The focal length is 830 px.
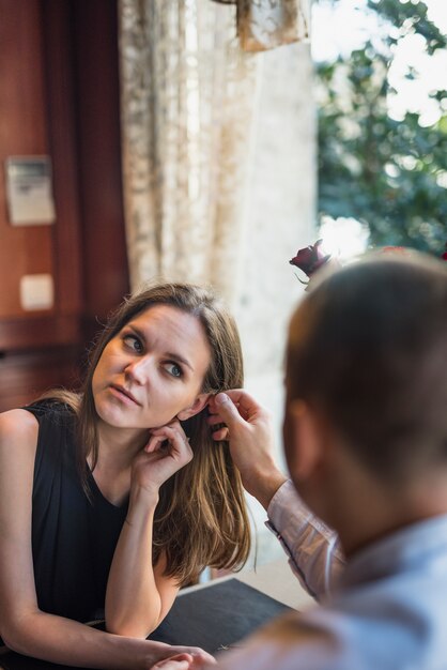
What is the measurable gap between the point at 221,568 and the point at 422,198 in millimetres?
1784

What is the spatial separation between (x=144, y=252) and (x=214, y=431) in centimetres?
162

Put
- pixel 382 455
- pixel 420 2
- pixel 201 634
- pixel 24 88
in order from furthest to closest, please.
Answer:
pixel 24 88 > pixel 420 2 > pixel 201 634 > pixel 382 455

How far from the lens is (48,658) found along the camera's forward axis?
1.31m

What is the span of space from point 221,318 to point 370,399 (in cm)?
92

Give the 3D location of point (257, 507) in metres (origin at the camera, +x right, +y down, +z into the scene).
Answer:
(0.12, 0.63, 3.04)

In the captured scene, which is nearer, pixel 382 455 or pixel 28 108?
pixel 382 455

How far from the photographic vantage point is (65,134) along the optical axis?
3.48 meters

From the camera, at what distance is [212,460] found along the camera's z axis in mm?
1601

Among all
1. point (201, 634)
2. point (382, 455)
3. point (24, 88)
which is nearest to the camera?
point (382, 455)

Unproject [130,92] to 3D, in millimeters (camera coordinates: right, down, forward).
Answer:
(-341, -892, 3074)

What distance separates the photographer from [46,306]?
3510 millimetres

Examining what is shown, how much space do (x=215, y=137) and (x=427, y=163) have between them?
0.77 metres

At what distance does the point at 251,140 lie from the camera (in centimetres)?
289

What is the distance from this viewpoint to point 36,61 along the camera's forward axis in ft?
11.2

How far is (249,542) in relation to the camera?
5.27 feet

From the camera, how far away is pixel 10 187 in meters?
3.34

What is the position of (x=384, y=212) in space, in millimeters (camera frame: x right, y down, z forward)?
(621, -473, 3223)

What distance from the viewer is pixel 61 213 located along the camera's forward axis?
3.51 m

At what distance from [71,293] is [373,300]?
3.01m

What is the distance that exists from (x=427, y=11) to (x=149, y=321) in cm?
175

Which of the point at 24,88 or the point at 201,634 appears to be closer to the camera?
the point at 201,634
